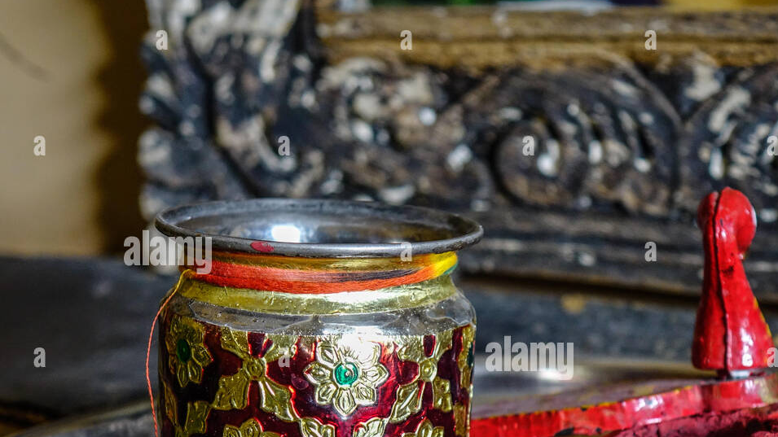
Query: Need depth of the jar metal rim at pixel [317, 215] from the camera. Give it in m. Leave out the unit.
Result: 0.480
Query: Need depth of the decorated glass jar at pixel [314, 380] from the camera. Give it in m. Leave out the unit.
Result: 0.424
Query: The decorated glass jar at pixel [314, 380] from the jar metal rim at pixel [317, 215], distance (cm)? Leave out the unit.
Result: 7.4
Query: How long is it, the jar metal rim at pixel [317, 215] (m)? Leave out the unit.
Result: 0.089
